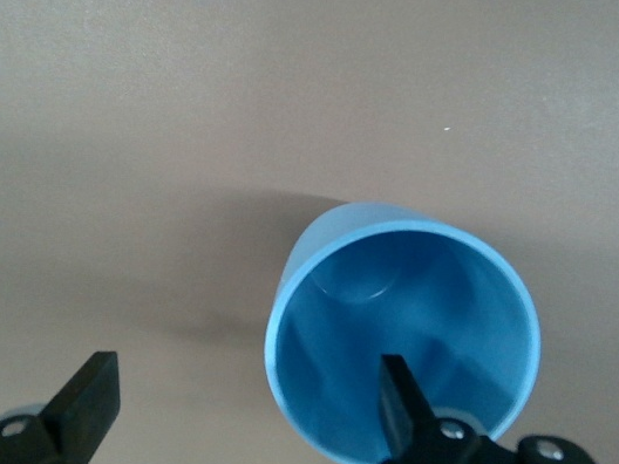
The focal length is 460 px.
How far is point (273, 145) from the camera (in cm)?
22.5
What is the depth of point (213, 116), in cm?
22.4
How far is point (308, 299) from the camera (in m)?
0.22
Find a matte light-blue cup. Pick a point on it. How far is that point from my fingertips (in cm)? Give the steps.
Where the fingertips would meet: at (253, 366), depth ≈ 16.4 cm
Matte light-blue cup: at (380, 280), depth ≈ 23.5 cm
Ahead = object depth − fingertip depth = 23.5 − 16.4 = 7.1 cm
Right of the fingertips ≈ 6.1 cm
Down from the fingertips ≈ -1.9 cm
Straight-line distance = √(ahead² + right² + down²) = √(7.1² + 6.1² + (-1.9)²) = 9.6 cm
